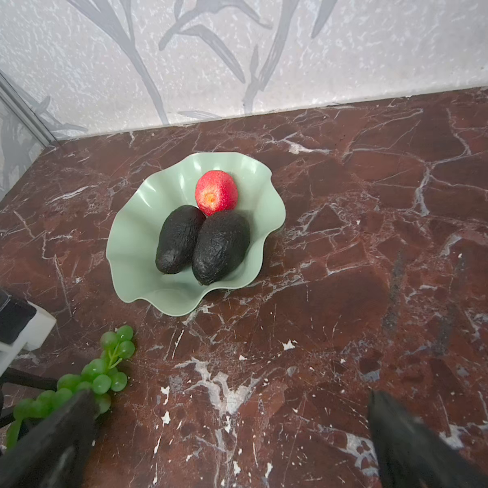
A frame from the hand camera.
lateral offset of the pale green fruit bowl at pixel <134, 236> from the gripper fingers?
1. 4.9 inches to the left
2. 4.9 inches to the right
1
Before grasping the red round fruit at pixel <215, 192>, does the gripper need to go left?
1. Yes
2. No
1
Find the depth of the red round fruit at pixel <215, 192>.
1. 28.9 inches
2. 13.6 inches
2
How deep is the pale green fruit bowl at pixel <134, 236> relative to the fingertips, in the gripper's pointing direction?
1. 16.4 inches
2. 11.1 inches
2
